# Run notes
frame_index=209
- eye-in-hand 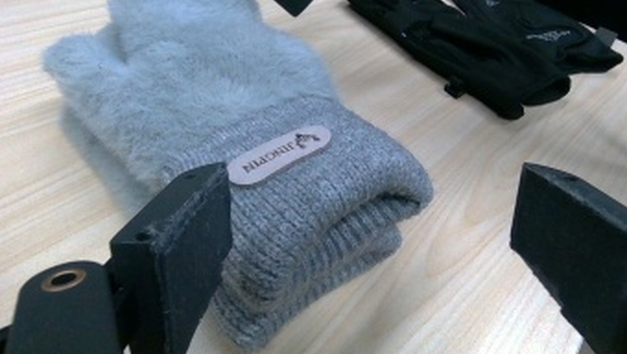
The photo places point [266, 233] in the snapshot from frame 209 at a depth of 4.3 inches.
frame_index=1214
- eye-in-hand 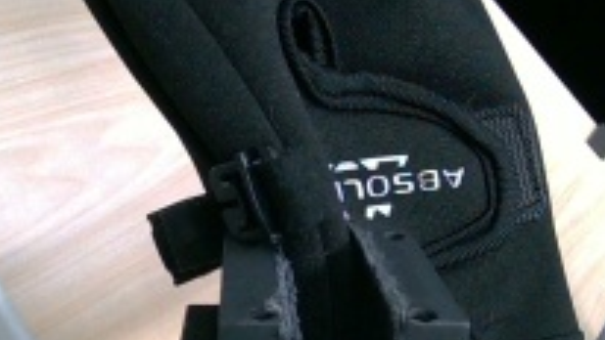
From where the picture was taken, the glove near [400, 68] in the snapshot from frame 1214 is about 4.7 inches away.
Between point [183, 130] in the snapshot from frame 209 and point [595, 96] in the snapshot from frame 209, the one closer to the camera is point [183, 130] in the snapshot from frame 209.
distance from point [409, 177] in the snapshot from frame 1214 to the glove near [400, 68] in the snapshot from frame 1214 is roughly 0.8 inches
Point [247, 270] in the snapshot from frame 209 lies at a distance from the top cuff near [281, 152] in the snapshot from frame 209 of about 1.6 inches.
